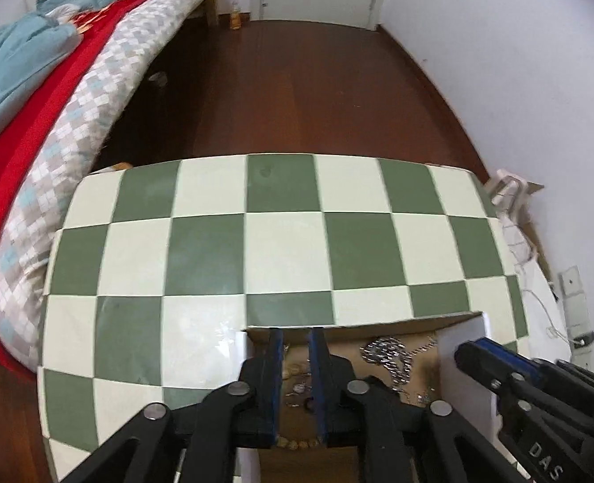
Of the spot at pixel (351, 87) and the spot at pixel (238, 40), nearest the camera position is the spot at pixel (351, 87).
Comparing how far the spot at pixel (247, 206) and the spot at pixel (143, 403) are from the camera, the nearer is the spot at pixel (143, 403).
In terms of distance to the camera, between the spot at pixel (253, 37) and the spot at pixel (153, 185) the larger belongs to the spot at pixel (253, 37).
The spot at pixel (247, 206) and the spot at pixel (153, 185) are 113 millimetres apart.
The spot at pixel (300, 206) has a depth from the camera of 268 millimetres.
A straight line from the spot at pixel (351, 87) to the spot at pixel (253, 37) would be 785 millimetres long.
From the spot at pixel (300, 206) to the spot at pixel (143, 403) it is 236 millimetres.
